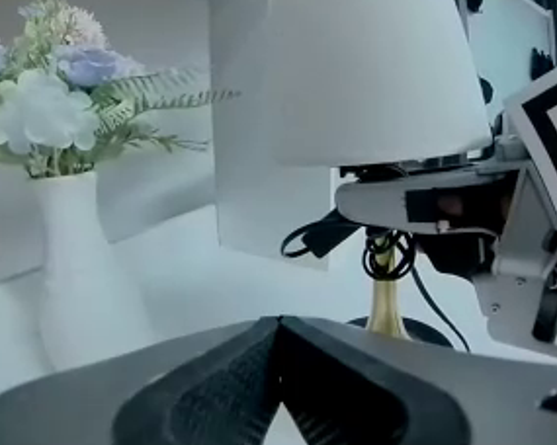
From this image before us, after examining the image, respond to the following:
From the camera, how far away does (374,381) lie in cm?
6.9

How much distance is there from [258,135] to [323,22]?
31.8 cm

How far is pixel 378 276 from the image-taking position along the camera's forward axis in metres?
0.221

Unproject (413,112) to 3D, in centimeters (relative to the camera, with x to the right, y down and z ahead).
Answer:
(6.9, -5.4, 13.4)

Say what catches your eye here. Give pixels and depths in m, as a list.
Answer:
- brass stem [385,303]: 0.226 m

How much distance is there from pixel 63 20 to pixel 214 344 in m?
0.251

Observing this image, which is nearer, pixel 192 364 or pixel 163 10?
pixel 192 364

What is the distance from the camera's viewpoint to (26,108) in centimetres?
13.9

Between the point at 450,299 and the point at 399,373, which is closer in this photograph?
the point at 399,373

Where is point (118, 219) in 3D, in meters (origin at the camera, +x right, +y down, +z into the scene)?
(-0.242, 0.002, 0.416)

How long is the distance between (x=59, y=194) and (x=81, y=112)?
72mm

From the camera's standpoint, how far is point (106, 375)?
0.230 feet

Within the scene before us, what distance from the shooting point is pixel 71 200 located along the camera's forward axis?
0.202m

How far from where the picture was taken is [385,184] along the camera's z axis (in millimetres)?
174

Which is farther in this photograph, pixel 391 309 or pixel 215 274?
pixel 215 274

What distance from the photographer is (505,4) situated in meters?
1.387

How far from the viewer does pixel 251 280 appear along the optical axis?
0.449 m

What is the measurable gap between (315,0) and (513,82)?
2376 millimetres
